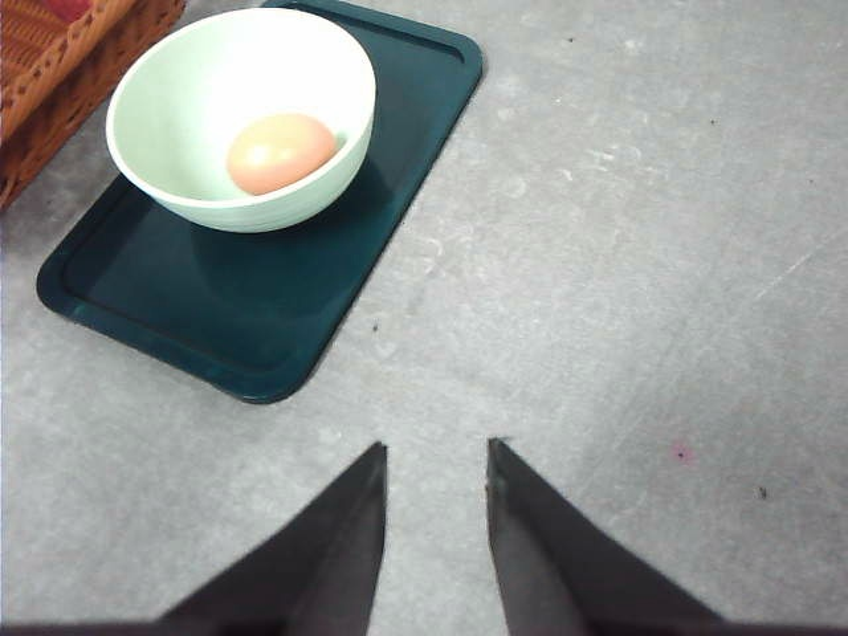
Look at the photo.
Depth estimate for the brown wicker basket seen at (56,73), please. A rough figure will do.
13 inches
